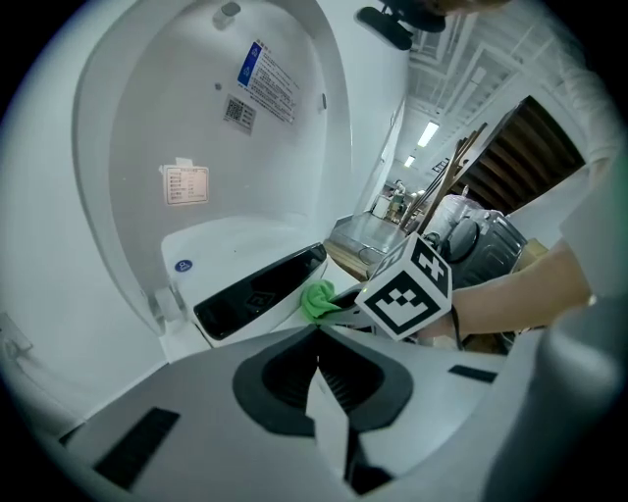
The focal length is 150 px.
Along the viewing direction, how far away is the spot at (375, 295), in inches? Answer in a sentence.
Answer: The distance from the camera to the spot at (375, 295) is 5.0 in.
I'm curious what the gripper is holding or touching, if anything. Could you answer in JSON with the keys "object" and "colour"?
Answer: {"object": "soft, crumpled item that looks like a cloth", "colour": "green"}
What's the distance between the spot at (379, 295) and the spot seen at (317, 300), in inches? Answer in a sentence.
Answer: distance from the spot at (379, 295) to the spot seen at (317, 300) is roughly 4.9 in
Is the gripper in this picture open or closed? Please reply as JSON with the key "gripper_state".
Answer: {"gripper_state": "closed"}
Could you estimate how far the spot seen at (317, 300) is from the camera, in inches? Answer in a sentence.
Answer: From the viewpoint of this photo, the spot seen at (317, 300) is 9.2 in away.
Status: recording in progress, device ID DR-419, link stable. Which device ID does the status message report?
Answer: The status message reports device ID DR-419.
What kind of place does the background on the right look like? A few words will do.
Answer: A cluttered indoor room with ceiling lights
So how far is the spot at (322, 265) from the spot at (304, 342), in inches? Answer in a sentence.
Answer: The direct distance between the spot at (322, 265) and the spot at (304, 342) works out to 9.7 in.
